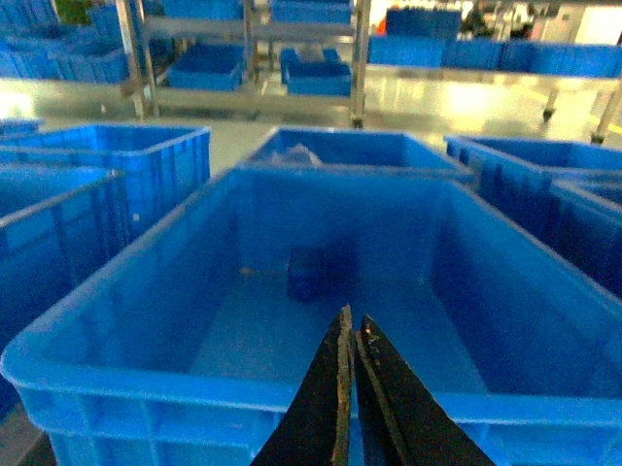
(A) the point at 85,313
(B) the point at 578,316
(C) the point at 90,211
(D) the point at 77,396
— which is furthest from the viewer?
(C) the point at 90,211

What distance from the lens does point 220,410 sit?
167mm

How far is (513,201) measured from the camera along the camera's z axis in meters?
0.649

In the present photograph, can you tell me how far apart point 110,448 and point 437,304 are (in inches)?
17.00

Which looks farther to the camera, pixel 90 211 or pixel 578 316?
pixel 90 211

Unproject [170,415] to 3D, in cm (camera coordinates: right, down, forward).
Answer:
(-6.4, 7.5, 16.9)

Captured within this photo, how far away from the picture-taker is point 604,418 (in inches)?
6.02

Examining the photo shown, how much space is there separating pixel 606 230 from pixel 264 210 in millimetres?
422

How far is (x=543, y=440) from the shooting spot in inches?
6.56

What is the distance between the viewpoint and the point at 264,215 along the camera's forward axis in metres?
0.566

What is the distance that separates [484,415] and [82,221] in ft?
1.428

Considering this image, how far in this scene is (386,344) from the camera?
9.0 cm

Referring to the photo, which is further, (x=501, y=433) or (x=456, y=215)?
(x=456, y=215)

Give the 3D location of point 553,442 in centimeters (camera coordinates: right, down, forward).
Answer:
(10.0, 8.5, 16.7)

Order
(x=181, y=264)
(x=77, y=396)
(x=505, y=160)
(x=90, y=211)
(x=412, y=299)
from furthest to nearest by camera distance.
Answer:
1. (x=505, y=160)
2. (x=412, y=299)
3. (x=90, y=211)
4. (x=181, y=264)
5. (x=77, y=396)

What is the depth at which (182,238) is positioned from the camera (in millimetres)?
356

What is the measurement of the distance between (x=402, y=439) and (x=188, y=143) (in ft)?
2.804

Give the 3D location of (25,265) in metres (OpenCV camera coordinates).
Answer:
(-0.262, 0.020, 0.348)

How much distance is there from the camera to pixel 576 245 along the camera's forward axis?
497mm

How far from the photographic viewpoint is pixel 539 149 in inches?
38.65

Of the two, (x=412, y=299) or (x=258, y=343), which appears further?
(x=412, y=299)

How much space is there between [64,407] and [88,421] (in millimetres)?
14

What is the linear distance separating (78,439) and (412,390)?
0.177 m
